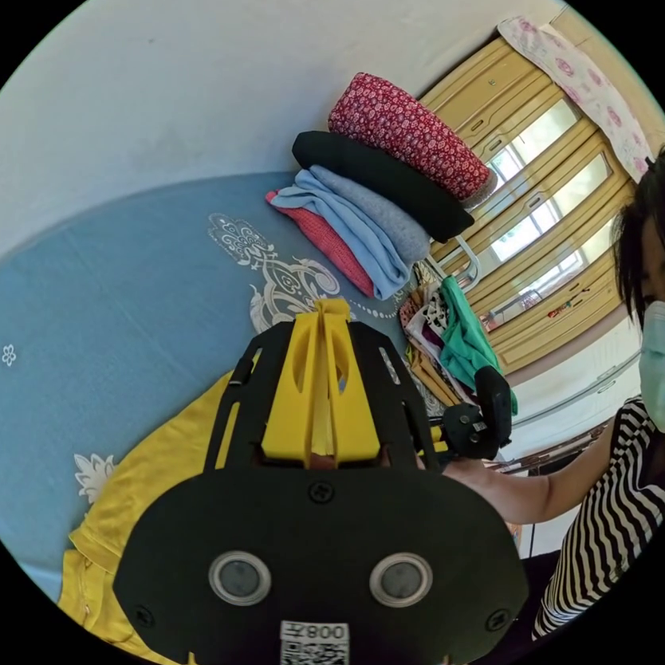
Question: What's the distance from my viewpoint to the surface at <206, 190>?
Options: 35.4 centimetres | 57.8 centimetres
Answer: 35.4 centimetres

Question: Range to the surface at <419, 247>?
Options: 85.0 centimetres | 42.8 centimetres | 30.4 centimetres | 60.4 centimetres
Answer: 42.8 centimetres

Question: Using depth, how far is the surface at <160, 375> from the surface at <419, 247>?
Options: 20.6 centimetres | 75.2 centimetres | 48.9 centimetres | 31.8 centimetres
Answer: 48.9 centimetres

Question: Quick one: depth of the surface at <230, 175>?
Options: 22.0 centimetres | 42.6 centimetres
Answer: 42.6 centimetres

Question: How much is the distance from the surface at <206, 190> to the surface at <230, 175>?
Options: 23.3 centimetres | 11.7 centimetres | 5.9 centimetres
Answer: 11.7 centimetres

